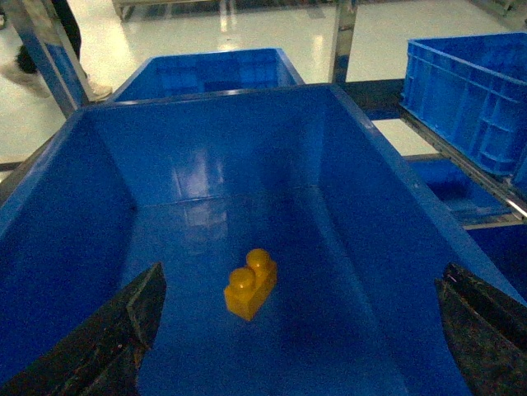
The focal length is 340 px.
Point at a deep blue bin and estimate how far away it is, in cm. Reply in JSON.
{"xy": [266, 68], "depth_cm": 82.6}
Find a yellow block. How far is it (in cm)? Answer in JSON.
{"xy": [251, 282], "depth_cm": 34.7}
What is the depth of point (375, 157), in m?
0.328
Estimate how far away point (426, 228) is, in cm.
25.1
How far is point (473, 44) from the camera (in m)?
0.843
